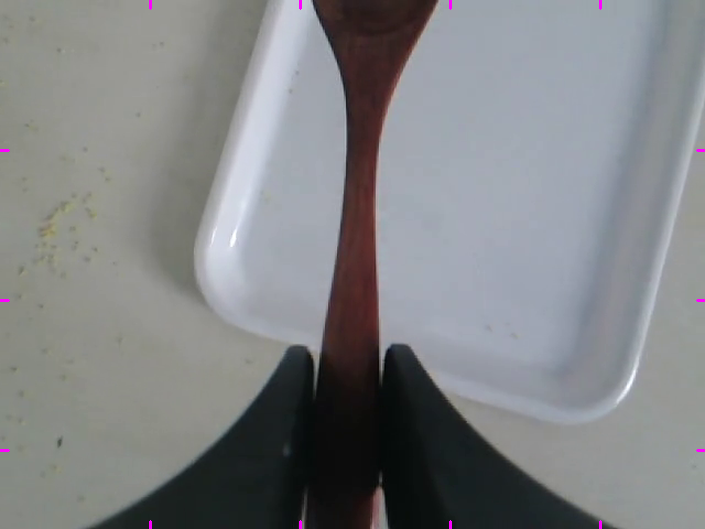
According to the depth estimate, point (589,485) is 0.244 meters from the camera.
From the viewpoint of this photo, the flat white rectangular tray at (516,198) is 0.247 meters away.
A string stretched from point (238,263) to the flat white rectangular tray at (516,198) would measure 0.128 meters.
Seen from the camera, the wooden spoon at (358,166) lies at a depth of 0.110 meters.
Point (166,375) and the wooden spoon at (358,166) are 0.167 meters apart.
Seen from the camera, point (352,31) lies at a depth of 0.118 meters.
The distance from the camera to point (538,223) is 0.247 meters.
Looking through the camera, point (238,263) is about 0.235 meters away.
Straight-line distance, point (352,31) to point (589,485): 0.226 meters.
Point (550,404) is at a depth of 0.238 meters.
